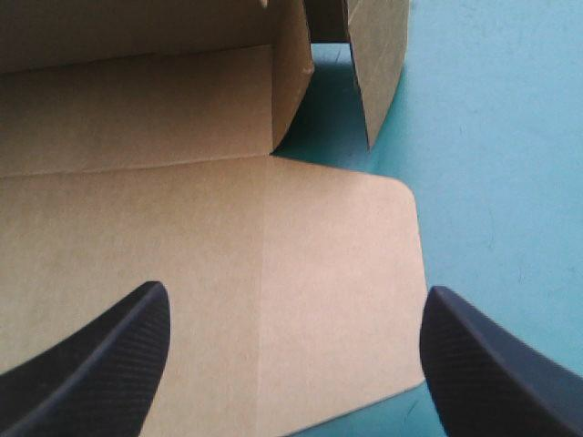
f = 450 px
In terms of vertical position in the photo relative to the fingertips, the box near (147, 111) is further up.
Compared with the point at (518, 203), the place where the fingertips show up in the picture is lower.
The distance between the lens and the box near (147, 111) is 35.7 centimeters.
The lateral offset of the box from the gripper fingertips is 11.5 centimeters left.
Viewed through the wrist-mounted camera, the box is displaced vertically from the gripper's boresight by 1.0 centimeters up.
